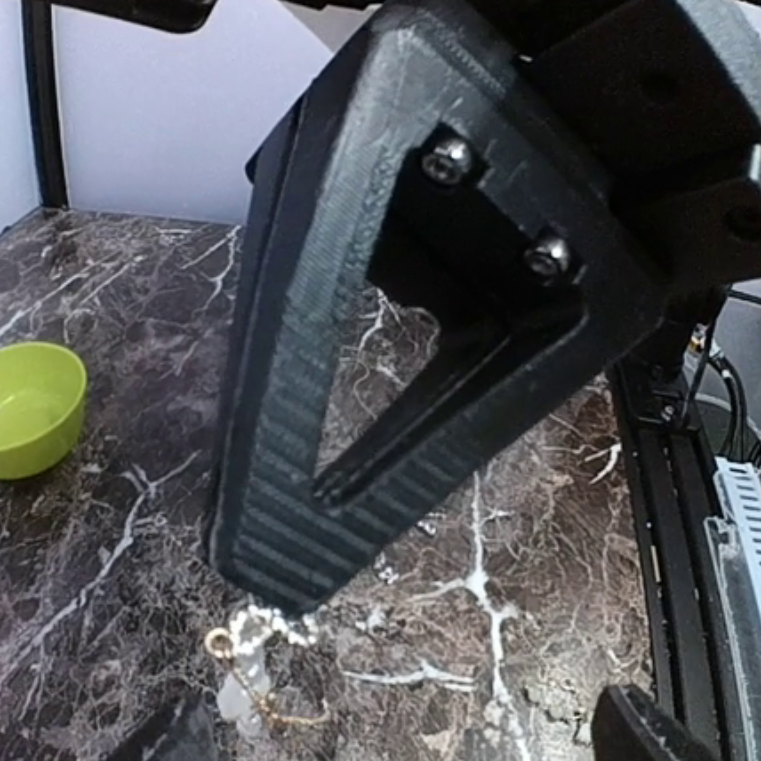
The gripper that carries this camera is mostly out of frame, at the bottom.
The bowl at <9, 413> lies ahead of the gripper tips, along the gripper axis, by 0.288 meters.
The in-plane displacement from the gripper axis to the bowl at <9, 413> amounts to 0.286 meters to the left and 0.078 meters down.
